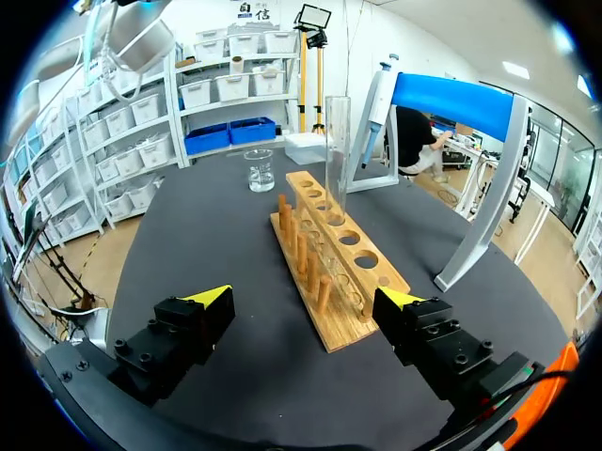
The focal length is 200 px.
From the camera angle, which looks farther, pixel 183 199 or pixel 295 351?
pixel 183 199

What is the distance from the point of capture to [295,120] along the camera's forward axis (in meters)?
2.152

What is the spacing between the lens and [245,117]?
2.010m

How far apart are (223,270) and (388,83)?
1.306 ft

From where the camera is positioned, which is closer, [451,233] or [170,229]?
[451,233]

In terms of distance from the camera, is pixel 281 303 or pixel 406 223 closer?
pixel 281 303

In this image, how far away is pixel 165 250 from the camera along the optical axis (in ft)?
0.932

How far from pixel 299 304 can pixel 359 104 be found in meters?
2.834

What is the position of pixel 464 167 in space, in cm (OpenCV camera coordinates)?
(309.3, -100.4, 283.6)

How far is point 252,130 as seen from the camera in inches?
62.34

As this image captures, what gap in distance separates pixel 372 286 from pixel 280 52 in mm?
1950

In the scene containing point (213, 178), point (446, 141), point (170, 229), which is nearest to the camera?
point (170, 229)

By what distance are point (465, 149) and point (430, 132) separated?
0.343 m

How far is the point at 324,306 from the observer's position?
185mm

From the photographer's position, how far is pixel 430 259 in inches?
10.29

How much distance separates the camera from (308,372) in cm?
15.1

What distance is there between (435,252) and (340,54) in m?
2.675

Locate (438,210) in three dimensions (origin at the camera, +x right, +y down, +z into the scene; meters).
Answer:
(0.296, -0.019, 0.367)

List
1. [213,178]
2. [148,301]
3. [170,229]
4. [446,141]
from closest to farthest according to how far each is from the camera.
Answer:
1. [148,301]
2. [170,229]
3. [213,178]
4. [446,141]

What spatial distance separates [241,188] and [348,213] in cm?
26.0

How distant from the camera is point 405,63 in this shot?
6.971 ft

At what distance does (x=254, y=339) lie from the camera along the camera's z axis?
0.591 ft

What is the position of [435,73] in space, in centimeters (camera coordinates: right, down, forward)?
(247.5, -275.1, 234.3)
